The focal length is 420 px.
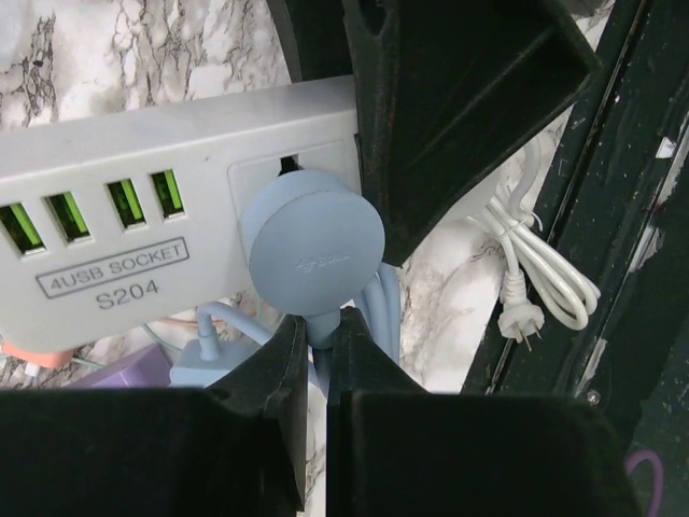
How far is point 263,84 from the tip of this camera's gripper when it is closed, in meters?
0.222

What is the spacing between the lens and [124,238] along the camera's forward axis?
102mm

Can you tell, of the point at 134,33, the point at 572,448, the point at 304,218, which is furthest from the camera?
the point at 134,33

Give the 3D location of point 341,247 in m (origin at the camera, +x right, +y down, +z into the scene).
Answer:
(-0.001, -0.004, 0.106)

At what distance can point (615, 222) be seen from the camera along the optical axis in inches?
13.00

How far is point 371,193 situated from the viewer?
0.118 m

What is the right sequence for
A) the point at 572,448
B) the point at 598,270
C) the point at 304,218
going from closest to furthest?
1. the point at 572,448
2. the point at 304,218
3. the point at 598,270

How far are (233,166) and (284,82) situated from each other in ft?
0.756

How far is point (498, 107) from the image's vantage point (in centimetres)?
11.7

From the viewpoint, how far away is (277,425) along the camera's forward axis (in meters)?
0.066

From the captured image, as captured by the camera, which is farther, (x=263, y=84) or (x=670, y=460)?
(x=670, y=460)

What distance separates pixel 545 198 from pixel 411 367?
16.9 cm

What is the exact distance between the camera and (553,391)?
34.6 centimetres

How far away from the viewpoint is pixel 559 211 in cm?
32.9

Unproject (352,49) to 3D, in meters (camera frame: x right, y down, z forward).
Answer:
(0.001, -0.048, 0.095)

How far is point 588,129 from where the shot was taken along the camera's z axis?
32.1 centimetres

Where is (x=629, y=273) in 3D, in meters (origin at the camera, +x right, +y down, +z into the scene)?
(0.226, 0.008, 0.334)

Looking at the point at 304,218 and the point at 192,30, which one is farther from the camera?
the point at 192,30

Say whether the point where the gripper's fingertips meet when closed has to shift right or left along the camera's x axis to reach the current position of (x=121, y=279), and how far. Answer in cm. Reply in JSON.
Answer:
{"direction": "left", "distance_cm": 5.2}

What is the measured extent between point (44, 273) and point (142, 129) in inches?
1.65

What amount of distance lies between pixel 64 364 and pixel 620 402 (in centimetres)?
45.2

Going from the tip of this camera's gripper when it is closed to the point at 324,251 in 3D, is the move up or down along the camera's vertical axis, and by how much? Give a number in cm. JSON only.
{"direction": "up", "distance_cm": 2.2}

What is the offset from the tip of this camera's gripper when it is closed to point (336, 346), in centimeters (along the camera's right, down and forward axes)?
(0.4, 0.2, -4.4)

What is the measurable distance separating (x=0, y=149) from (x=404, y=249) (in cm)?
10.7

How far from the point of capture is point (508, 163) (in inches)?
12.55

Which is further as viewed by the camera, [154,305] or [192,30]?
[192,30]

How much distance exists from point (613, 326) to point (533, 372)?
0.074 meters
